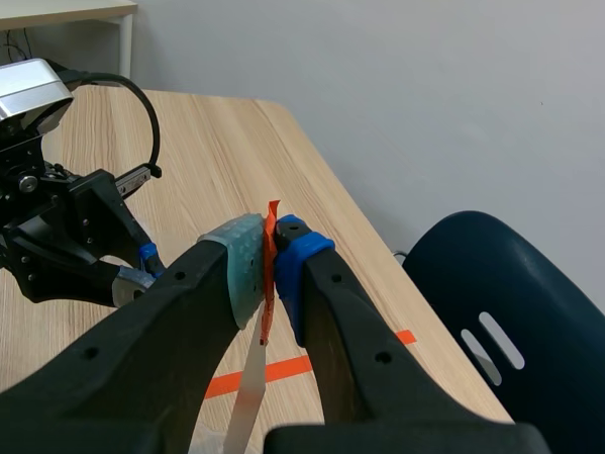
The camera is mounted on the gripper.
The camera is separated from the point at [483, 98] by 96 centimeters.
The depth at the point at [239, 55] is 118 centimeters.
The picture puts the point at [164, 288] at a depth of 8 centimeters.
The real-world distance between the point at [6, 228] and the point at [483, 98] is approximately 102 centimeters.
